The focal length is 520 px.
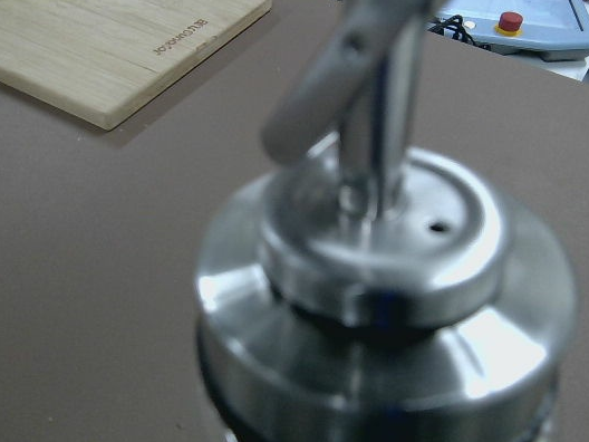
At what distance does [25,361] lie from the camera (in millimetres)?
270

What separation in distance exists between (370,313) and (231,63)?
1.262 feet

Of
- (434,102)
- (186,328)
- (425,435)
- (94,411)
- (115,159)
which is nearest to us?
(425,435)

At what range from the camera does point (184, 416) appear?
256 mm

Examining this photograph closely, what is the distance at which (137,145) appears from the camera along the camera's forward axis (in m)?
0.381

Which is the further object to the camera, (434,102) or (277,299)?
(434,102)

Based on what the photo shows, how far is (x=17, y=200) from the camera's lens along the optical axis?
1.117 feet

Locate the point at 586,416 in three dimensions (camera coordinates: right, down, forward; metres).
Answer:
(0.149, 0.100, 0.265)

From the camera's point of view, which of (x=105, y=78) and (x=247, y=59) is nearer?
(x=105, y=78)

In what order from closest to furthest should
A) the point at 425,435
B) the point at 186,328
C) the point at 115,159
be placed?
the point at 425,435 → the point at 186,328 → the point at 115,159

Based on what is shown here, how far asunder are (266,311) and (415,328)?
3.8 centimetres

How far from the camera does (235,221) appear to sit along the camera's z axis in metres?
0.160

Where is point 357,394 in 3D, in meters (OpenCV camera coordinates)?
(0.014, 0.040, 0.119)

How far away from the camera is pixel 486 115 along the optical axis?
0.428 meters

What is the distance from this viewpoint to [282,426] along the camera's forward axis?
0.415 feet

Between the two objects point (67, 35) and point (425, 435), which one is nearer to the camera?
point (425, 435)

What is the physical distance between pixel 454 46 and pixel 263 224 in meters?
0.435

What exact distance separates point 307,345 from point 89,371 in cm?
18.4

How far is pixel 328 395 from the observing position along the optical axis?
120 millimetres

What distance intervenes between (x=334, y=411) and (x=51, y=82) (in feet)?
1.239

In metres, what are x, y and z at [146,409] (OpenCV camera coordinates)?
(-0.072, 0.092, 0.257)

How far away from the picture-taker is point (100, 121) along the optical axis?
0.386 m
